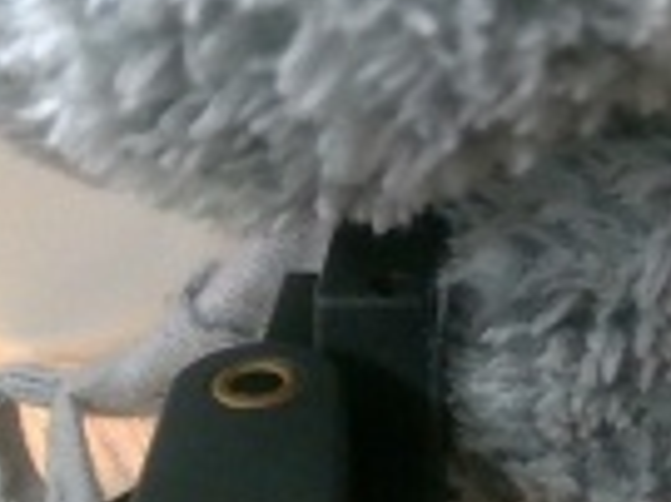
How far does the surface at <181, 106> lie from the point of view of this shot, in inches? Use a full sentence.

The distance from the camera to the surface at <181, 106> is 2.5in.

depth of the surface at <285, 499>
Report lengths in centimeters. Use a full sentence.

The camera is separated from the surface at <285, 499> by 6.3cm.

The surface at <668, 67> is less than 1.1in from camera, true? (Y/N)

N

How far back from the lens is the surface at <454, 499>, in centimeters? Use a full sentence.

From where the picture was taken, the surface at <454, 499> is about 8.4cm away.

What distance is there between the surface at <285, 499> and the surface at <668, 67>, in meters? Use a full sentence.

From the surface at <285, 499> to the surface at <668, 67> it is 0.032m.

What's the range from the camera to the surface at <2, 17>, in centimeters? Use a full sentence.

The z-distance from the camera to the surface at <2, 17> is 6.2cm.

